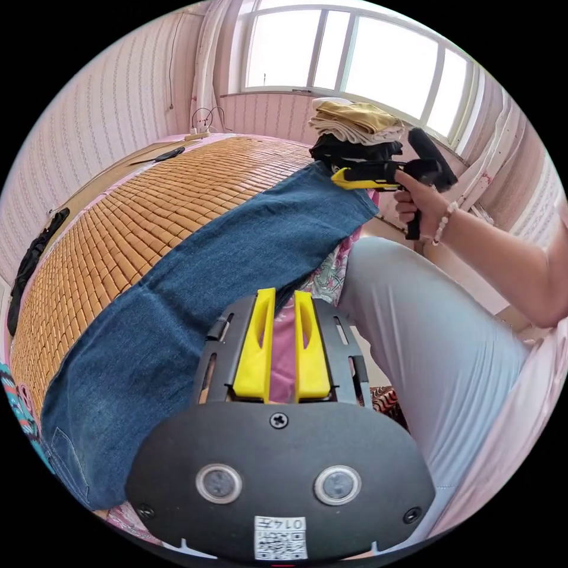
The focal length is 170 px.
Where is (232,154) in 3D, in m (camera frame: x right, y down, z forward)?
(-0.225, -0.559, 0.581)

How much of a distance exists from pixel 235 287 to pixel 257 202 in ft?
0.651

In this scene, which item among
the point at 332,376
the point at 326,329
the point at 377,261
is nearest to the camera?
the point at 332,376

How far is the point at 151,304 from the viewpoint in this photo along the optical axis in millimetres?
195

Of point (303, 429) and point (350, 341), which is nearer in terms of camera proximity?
point (303, 429)

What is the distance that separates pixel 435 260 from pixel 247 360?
1.607 metres

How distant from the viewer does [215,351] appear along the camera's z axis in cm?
7.2

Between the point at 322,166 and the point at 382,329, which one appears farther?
the point at 322,166

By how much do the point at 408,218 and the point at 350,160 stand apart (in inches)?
15.75

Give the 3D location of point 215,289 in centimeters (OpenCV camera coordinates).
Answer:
(-9.3, 0.8, 21.8)

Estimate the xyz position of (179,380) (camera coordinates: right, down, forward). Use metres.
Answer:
(-0.119, 0.108, 0.149)

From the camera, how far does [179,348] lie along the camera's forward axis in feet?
0.551

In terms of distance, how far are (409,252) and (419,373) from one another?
0.193 m

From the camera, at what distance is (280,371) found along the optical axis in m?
0.197

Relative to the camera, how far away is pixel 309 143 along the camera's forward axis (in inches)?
46.70

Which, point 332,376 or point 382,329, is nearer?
point 332,376

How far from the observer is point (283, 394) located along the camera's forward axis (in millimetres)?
191

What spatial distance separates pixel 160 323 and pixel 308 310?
0.644 feet

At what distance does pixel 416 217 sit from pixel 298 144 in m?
0.894

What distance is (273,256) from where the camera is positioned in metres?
0.260

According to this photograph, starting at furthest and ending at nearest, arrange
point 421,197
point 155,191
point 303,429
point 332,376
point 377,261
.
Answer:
point 155,191, point 377,261, point 421,197, point 332,376, point 303,429

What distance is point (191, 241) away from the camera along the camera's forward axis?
0.260 meters

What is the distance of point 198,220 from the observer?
0.312 meters
